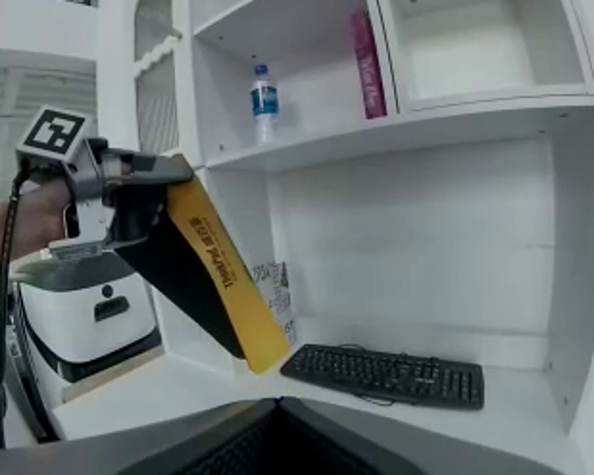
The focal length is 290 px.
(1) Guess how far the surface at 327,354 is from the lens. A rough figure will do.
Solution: approximately 27 inches
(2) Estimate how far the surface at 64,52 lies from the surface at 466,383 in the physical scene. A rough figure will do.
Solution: approximately 101 inches
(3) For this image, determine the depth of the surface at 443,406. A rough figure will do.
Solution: approximately 18 inches
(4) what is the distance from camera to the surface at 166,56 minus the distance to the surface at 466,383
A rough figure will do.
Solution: approximately 5 inches
